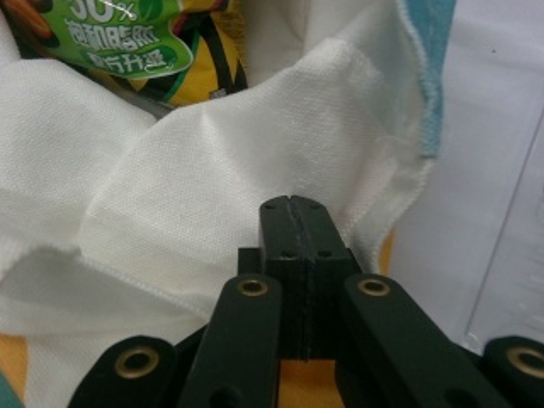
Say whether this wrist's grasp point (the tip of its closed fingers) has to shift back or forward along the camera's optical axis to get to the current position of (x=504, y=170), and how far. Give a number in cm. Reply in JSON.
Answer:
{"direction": "forward", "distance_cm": 2.2}

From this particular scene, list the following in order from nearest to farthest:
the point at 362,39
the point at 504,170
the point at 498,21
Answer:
1. the point at 362,39
2. the point at 504,170
3. the point at 498,21

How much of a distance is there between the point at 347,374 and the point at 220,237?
5.3 cm

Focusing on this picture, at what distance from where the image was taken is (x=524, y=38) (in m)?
0.174

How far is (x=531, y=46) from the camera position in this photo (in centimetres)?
17.0

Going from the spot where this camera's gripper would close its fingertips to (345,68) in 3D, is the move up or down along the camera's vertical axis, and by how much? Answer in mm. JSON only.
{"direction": "up", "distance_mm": 39}

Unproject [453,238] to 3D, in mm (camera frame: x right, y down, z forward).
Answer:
(58, 11, 120)

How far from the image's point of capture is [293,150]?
0.325 ft

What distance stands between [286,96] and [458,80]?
0.106 m

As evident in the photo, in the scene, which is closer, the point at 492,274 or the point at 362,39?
the point at 362,39

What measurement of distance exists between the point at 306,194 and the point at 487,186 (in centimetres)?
6.9

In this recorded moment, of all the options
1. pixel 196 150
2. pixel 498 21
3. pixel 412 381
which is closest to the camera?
pixel 412 381

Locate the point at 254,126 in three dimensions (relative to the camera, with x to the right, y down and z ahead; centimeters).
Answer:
(-0.5, -2.1, 10.1)

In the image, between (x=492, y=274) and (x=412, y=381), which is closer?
(x=412, y=381)

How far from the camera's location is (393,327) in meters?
0.061

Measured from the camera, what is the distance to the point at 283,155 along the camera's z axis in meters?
0.102

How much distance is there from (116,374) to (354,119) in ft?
0.247

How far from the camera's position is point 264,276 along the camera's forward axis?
0.073 m

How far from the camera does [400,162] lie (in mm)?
97

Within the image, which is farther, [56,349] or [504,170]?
[504,170]

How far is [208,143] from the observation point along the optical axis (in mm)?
108

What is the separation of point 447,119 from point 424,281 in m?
0.070

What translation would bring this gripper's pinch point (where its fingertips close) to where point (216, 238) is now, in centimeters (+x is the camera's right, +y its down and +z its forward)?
(-2.1, 0.4, -0.3)

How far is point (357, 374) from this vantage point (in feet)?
0.223

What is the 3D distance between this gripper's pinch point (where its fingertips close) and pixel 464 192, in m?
0.066

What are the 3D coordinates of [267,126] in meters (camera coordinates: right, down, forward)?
(-0.001, -0.021, 0.099)
